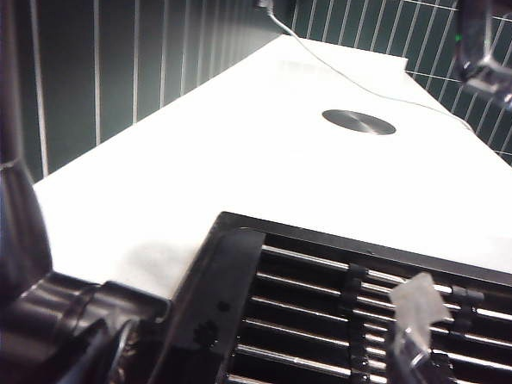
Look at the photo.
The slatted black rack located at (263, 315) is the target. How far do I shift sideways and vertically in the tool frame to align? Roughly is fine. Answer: The gripper should go 1 centimetre left and 22 centimetres down.
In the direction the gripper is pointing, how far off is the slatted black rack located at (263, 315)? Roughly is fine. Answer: Around 20 centimetres forward.
